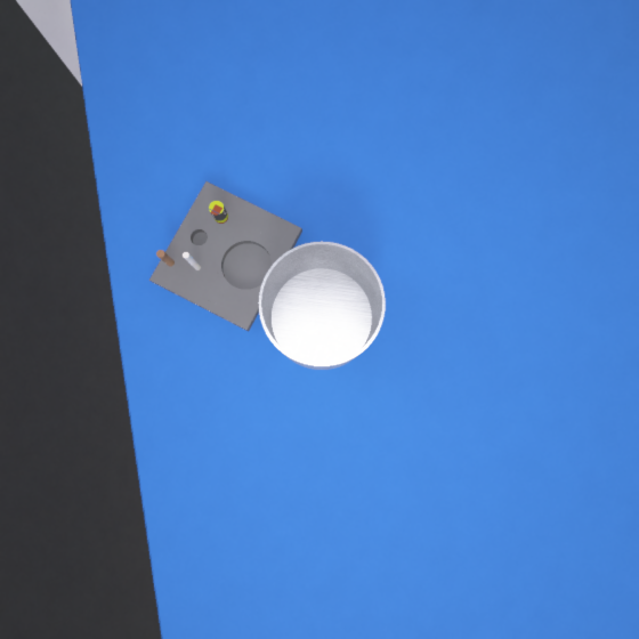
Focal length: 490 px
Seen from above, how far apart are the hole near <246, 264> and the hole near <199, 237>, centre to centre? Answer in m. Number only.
0.054
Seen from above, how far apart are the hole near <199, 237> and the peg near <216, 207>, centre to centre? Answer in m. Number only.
0.030
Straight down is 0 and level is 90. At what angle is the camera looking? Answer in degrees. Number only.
9
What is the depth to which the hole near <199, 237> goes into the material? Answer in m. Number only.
0.009
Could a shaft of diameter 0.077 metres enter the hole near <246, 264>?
No
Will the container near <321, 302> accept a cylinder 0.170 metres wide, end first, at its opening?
No
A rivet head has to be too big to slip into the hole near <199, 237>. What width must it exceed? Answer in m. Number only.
0.016
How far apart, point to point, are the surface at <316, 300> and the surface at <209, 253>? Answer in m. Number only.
0.113
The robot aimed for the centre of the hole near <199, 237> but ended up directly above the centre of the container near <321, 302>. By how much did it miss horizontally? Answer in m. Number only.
0.141
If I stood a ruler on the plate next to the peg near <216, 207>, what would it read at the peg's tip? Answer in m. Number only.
0.023
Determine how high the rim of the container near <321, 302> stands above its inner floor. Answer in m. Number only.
0.075
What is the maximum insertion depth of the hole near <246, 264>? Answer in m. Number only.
0.008
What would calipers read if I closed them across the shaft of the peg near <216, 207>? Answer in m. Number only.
0.014
